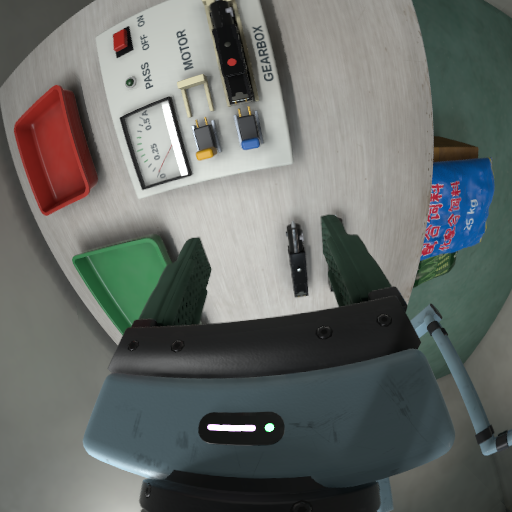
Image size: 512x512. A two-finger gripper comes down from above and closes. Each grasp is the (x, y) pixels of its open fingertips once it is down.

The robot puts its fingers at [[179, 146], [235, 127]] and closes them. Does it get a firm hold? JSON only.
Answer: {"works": true}

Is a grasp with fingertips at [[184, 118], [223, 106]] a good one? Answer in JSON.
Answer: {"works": false, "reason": "slips"}

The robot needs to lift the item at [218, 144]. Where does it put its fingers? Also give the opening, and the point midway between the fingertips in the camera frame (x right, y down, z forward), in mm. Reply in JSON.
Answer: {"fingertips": [[188, 141], [224, 132]], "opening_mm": 41, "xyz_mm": [-52, -126, 219]}

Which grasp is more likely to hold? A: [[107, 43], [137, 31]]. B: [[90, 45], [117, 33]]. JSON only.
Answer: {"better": "A", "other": "finger_hits_object"}

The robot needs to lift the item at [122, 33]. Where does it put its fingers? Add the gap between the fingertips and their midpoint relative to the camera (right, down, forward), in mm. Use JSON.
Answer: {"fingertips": [[108, 47], [136, 33]], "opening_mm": 39, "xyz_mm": [-153, -246, 149]}

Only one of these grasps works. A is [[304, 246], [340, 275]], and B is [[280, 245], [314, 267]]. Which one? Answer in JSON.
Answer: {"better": "B", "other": "finger_hits_object"}

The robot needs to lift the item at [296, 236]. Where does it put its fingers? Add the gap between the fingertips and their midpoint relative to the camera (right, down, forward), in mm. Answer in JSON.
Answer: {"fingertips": [[282, 261], [311, 256]], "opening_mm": 45, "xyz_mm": [62, 4, 345]}

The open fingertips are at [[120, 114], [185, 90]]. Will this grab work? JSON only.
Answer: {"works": false, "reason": "off_balance"}

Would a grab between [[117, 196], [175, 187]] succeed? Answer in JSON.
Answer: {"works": false, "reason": "slips"}

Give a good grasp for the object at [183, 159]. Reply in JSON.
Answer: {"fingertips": [[125, 151], [186, 128]]}

